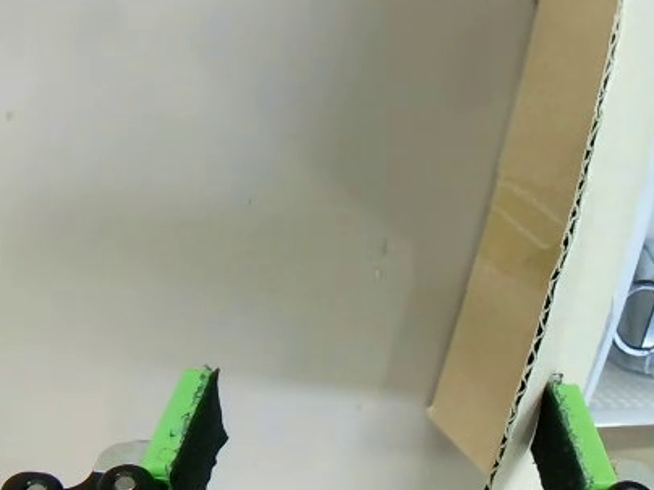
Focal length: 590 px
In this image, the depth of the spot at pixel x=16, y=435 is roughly 10.4 in.
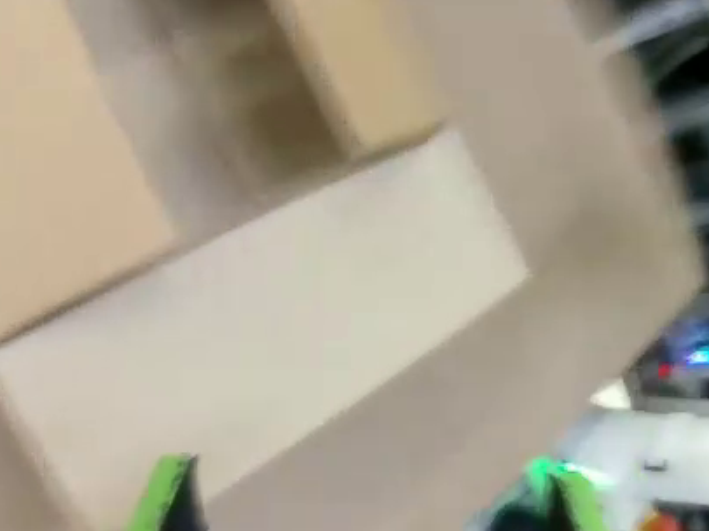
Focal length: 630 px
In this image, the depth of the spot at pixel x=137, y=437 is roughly 12.0 in.
